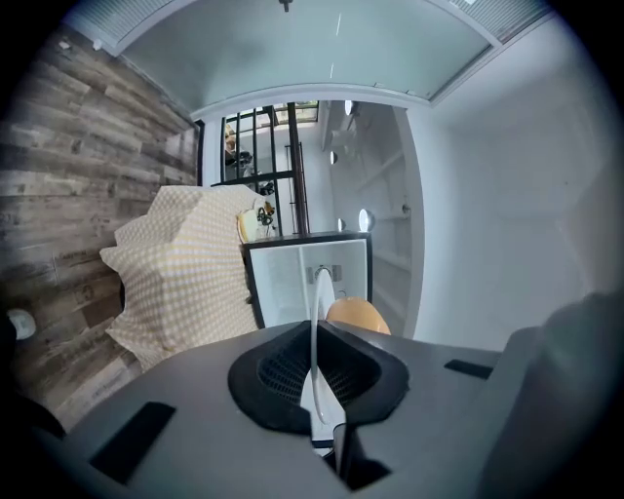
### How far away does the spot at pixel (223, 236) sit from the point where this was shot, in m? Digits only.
0.426

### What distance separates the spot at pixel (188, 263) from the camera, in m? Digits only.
0.272

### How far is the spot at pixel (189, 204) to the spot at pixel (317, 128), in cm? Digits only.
576.5

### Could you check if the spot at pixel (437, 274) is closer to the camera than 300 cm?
Yes.

